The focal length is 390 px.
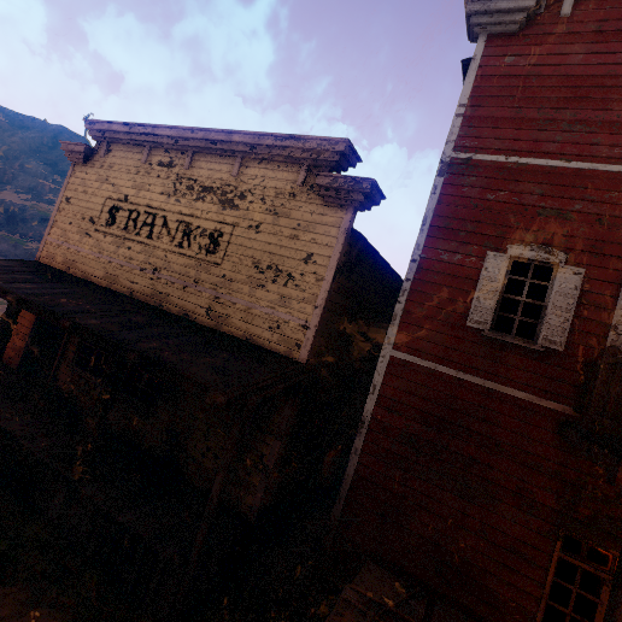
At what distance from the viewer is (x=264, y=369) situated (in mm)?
7072

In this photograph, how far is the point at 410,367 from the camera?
7.05 meters

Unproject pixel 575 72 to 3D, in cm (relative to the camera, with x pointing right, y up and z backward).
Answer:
(471, 425, -660)

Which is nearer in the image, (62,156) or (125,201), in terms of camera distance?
(125,201)

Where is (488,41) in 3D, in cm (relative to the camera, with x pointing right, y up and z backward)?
(353, 535, -736)

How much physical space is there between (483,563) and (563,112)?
767cm

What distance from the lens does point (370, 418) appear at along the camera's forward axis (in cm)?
723

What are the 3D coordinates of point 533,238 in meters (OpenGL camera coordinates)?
(3.82, 1.26, -6.51)

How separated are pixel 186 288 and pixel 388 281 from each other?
5463 mm

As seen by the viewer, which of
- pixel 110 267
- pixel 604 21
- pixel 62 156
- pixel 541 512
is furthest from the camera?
pixel 62 156

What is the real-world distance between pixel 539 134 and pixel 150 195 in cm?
939

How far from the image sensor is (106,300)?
9.37 metres

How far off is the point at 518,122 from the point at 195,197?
7436 millimetres

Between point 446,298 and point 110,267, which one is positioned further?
point 110,267

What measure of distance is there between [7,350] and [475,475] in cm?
1347

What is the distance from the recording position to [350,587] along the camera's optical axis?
5469 mm

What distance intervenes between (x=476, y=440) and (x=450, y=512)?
4.12 ft

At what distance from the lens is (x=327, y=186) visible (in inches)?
313

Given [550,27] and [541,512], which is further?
[550,27]

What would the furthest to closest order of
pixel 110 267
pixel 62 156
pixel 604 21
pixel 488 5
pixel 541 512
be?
pixel 62 156
pixel 110 267
pixel 488 5
pixel 604 21
pixel 541 512

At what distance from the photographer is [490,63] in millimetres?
7282

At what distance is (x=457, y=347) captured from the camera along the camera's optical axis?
6762 millimetres

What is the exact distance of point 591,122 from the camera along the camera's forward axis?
21.0 ft
